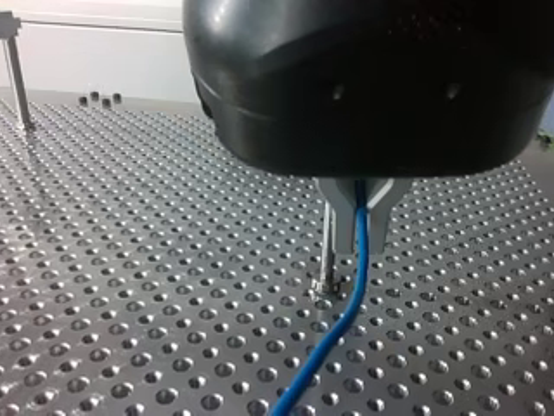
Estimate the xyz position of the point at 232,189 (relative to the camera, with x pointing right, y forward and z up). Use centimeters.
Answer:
(-3.7, 44.5, 1.5)

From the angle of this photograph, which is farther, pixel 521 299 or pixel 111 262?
pixel 111 262

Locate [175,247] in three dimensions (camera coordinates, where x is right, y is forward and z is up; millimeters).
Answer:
(-66, 352, -26)

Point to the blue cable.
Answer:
(359, 290)

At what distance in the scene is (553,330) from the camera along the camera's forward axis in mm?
274

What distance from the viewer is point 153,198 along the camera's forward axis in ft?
1.382

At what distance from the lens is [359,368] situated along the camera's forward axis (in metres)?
0.246

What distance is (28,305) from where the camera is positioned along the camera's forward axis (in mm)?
290

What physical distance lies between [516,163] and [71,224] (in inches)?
16.34

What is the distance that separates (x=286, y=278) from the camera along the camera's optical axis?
1.044 ft

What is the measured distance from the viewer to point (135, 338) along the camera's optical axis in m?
0.266

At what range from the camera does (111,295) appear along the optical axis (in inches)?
11.79

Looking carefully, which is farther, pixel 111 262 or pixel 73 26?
pixel 73 26

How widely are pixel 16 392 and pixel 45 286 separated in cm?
8.4

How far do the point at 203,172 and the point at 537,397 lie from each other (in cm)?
33.0

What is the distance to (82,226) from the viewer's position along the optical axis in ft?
1.231

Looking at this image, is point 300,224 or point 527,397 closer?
point 527,397

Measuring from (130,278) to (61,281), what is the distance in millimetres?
38
